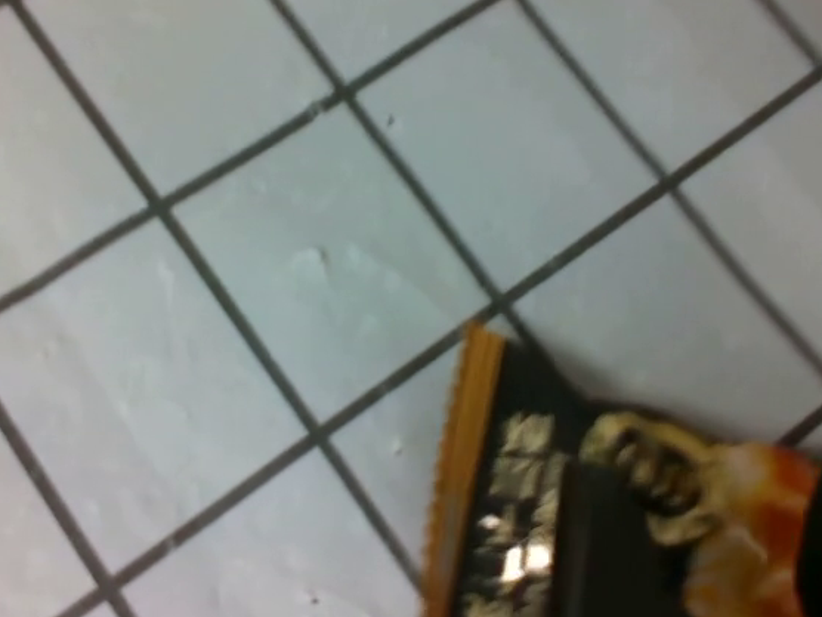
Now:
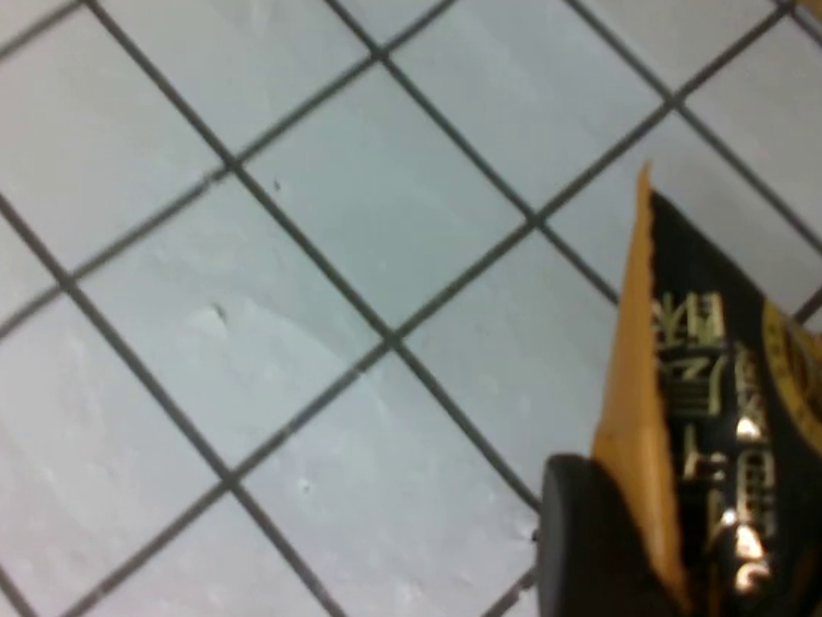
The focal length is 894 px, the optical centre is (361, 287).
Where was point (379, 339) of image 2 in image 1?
[487, 301]
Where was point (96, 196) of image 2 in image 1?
[195, 114]
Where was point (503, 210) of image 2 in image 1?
[634, 169]
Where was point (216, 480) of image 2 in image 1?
[304, 433]
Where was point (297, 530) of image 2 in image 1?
[388, 497]
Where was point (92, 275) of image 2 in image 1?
[187, 202]
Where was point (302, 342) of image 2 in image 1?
[405, 295]
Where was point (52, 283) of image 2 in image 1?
[144, 206]
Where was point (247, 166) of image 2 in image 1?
[360, 96]
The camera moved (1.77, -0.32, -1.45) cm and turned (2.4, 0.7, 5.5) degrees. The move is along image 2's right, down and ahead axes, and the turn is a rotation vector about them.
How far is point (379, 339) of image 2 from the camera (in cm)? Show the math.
In image 1: (487, 301)
Lens distortion: small
Without the rotation = (487, 301) rotated by (-2.4, -0.7, -5.5) degrees = (479, 327)
Parallax in x = 479 - 379 = 100 px
Pixels from centre = 479 - 361 = 118 px
Depth = (focal length * move right - pixels from centre * move ahead) / parallax = (894 * 1.77 - 118 * (-1.45)) / 100 = (1582.38 - (-171.1)) / 100 = 1753.48 / 100 = 17.5 cm
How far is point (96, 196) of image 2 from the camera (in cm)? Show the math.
In image 1: (195, 114)
Lens distortion: small
Without the rotation = (195, 114) rotated by (-2.4, -0.7, -5.5) degrees = (171, 169)
Parallax in x = 171 - 96 = 75 px
Pixels from centre = 171 - 361 = -190 px
Depth = (focal length * move right - pixels from centre * move ahead) / parallax = (894 * 1.77 - (-190) * (-1.45)) / 75 = (1582.38 - 275.5) / 75 = 1306.88 / 75 = 17.4 cm
